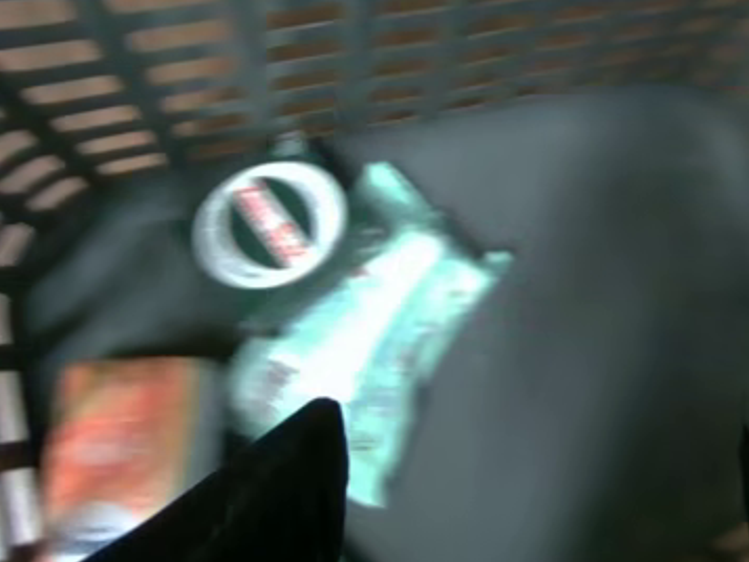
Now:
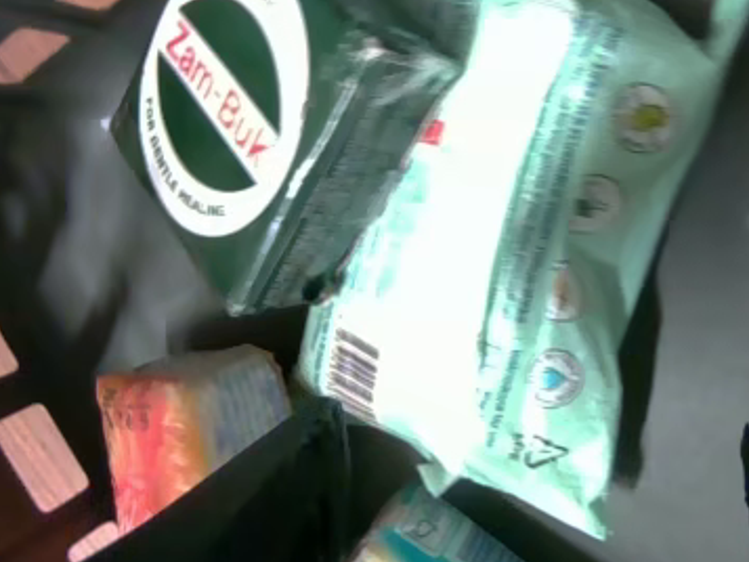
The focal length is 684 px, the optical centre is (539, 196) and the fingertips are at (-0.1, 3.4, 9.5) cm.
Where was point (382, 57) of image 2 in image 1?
[372, 233]
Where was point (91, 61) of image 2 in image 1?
[154, 178]
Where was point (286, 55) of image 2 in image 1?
[326, 216]
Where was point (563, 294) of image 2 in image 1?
[402, 360]
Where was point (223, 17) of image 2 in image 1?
[284, 189]
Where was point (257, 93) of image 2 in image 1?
[304, 227]
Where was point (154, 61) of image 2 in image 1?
[225, 196]
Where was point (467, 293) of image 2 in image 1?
[358, 351]
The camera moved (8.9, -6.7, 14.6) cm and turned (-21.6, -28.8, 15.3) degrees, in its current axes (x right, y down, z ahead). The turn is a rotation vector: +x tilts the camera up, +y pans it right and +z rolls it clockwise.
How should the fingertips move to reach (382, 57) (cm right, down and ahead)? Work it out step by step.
Match in image 1: (372, 233)
Lens distortion: small
With the camera's turn undone = (372, 233) rotated by (21.6, 28.8, -15.3) degrees = (703, -39)
Parallax in x = 703 - 382 = 321 px
Pixels from centre = 703 - 539 = 164 px
Depth = (focal length × move right - pixels from centre × move ahead) / parallax = (684 × 8.9 - 164 × 14.6) / 321 = (6087.6 - 2394.4) / 321 = 3693.2 / 321 = 11.5 cm
Right of the camera = (x - centre x) × depth / focal length = (382 - 539) × 11.5 / 684 = -2.6 cm
Down from the camera = (y - centre y) × depth / focal length = (57 - 196) × 11.5 / 684 = -2.3 cm
From the fingertips = (right, down, depth) - fingertips = (-2.6, -2.3, 11.5) - (-0.1, 3.4, 9.5) = (-2.5, -5.7, 2.0) cm
If I closed now, would that point be between the fingertips? no
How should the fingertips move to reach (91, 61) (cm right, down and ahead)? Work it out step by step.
Match in image 1: (154, 178)
Lens distortion: small
With the camera's turn undone = (154, 178) rotated by (21.6, 28.8, -15.3) degrees = (496, -23)
Parallax in x = 496 - 91 = 405 px
Pixels from centre = 496 - 539 = -43 px
Depth = (focal length × move right - pixels from centre × move ahead) / parallax = (684 × 8.9 - (-43) × 14.6) / 405 = (6087.6 - (-627.8)) / 405 = 6715.4 / 405 = 16.6 cm
Right of the camera = (x - centre x) × depth / focal length = (91 - 539) × 16.6 / 684 = -10.9 cm
Down from the camera = (y - centre y) × depth / focal length = (61 - 196) × 16.6 / 684 = -3.3 cm
From the fingertips = (right, down, depth) - fingertips = (-10.9, -3.3, 16.6) - (-0.1, 3.4, 9.5) = (-10.8, -6.7, 7.1) cm
If I closed now, would that point be between the fingertips? no
